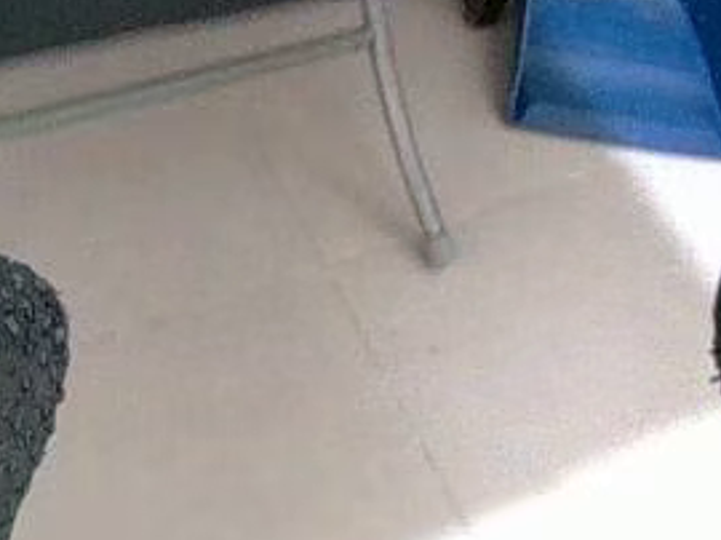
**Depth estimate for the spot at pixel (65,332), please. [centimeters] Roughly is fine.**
10 cm.

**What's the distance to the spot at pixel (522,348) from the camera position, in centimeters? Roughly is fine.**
93 cm.

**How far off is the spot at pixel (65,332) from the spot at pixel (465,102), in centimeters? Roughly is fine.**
95 cm.

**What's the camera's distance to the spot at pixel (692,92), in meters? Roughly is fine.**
1.08 m.

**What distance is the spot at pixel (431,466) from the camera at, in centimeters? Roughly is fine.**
87 cm.

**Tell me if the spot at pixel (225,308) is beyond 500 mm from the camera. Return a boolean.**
True

